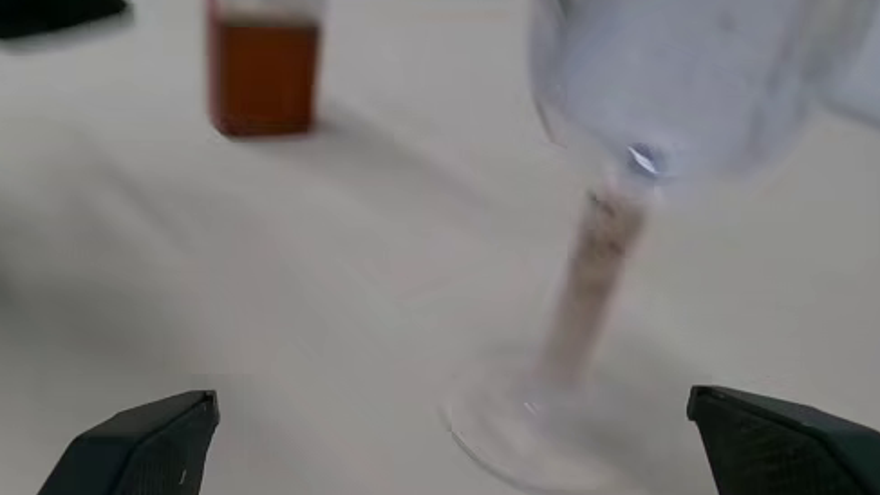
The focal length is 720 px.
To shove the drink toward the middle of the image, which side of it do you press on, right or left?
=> Left.
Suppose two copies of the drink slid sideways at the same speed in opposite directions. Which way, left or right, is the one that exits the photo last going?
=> Right.
